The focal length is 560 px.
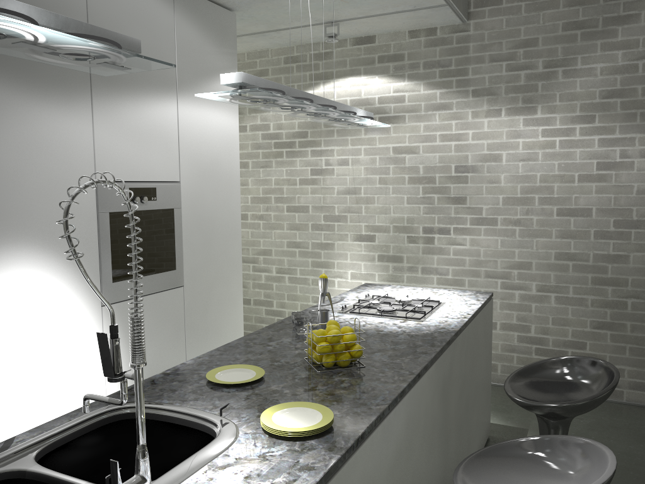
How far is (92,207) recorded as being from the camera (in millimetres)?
3063

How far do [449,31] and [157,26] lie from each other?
240 cm

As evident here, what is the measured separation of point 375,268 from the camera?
16.7 ft

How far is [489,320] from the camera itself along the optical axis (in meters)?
3.58

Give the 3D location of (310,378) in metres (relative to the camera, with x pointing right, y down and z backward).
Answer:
(-0.04, 0.50, -2.06)

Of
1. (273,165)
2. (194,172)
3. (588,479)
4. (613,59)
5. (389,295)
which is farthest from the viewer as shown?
(273,165)

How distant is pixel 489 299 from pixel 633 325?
1.48 meters

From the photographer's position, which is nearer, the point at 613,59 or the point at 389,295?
the point at 389,295

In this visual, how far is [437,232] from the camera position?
4.81 m

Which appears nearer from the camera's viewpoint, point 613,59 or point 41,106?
point 41,106

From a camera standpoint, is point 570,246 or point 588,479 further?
point 570,246

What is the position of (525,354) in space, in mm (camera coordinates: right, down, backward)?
(1663, 923, -4586)

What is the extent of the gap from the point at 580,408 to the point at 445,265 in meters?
2.69

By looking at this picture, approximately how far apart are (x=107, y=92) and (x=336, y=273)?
2.76m

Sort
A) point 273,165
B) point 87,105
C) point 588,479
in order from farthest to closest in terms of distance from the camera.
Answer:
point 273,165 > point 87,105 > point 588,479

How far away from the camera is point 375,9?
165 inches

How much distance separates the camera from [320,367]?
2181 mm

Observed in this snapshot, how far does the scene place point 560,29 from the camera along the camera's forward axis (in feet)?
13.9

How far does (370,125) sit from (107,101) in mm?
1500

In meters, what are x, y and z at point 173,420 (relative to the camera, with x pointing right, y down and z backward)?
(-0.47, 0.56, -1.77)

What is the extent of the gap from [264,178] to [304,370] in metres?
3.58

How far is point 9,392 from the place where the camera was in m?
2.66

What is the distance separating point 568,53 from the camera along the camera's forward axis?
424 cm
